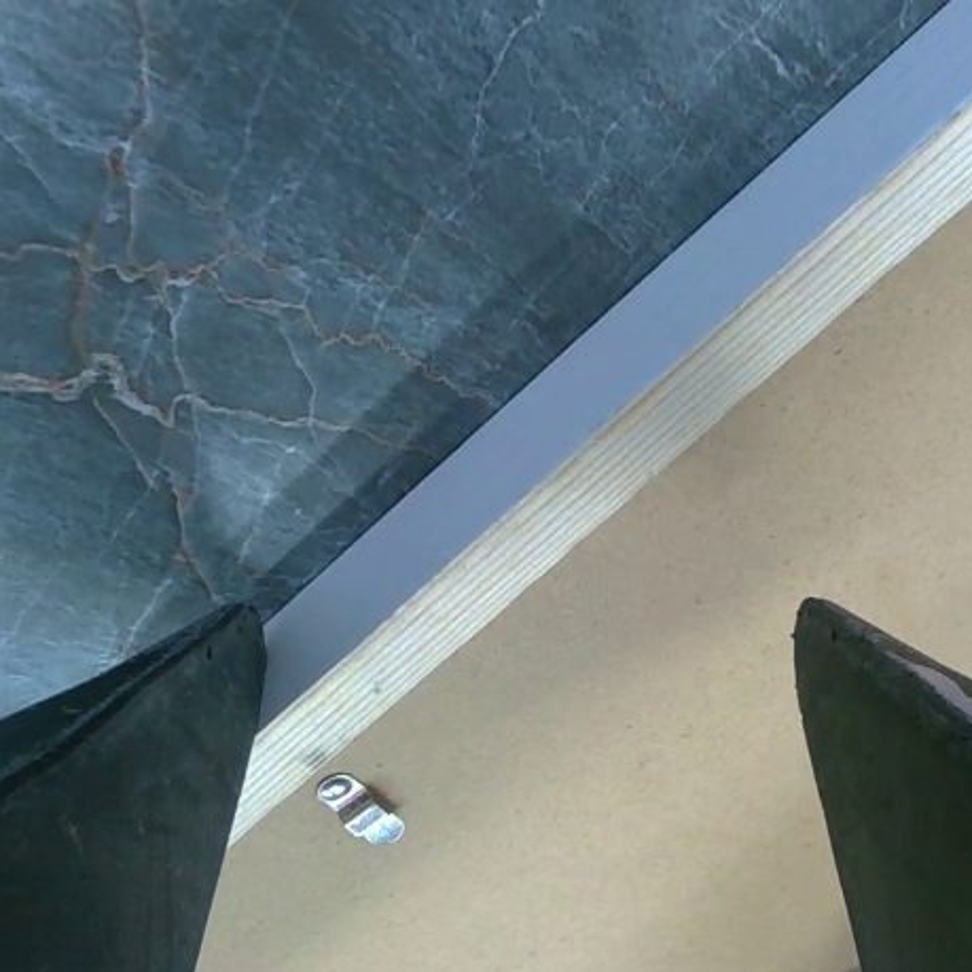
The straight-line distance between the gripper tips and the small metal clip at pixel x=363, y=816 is 59 mm.
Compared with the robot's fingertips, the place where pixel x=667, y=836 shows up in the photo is lower.
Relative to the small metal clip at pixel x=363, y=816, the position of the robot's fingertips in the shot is higher.
